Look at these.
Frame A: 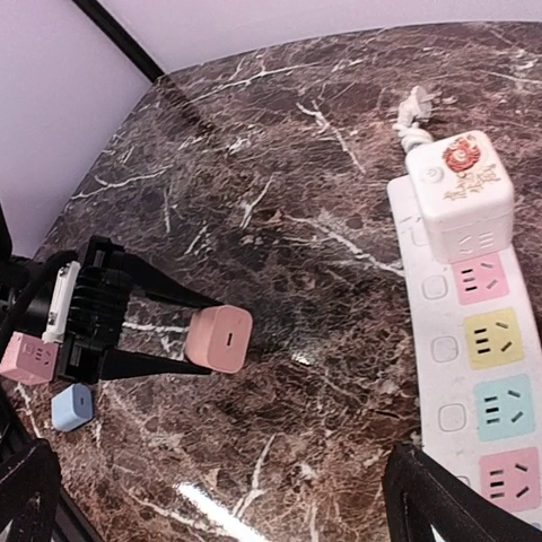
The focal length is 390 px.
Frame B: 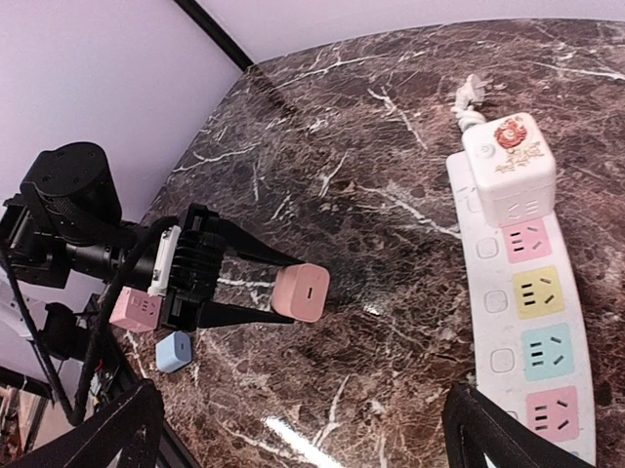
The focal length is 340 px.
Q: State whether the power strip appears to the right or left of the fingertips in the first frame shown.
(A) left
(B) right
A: B
